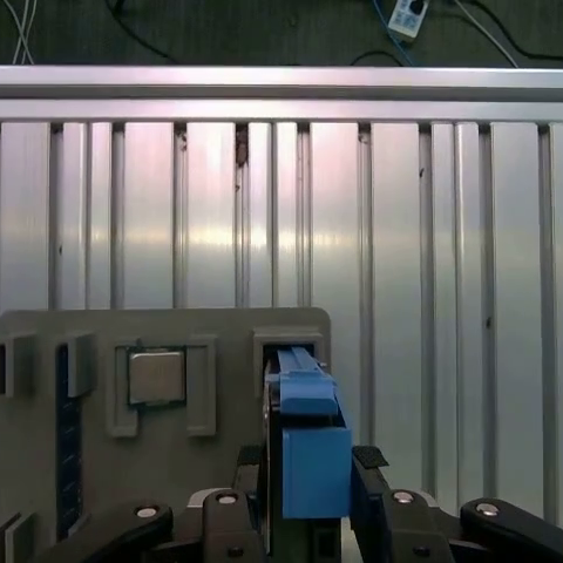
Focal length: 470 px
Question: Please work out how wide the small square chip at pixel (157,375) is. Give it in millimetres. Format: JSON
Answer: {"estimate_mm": 32}

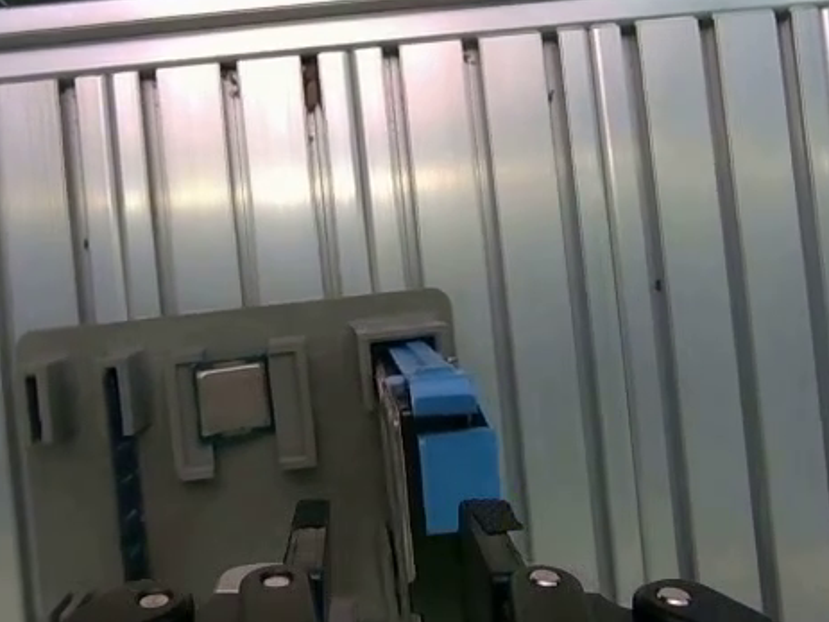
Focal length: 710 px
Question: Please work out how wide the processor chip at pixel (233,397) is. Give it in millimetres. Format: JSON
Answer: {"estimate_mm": 32}

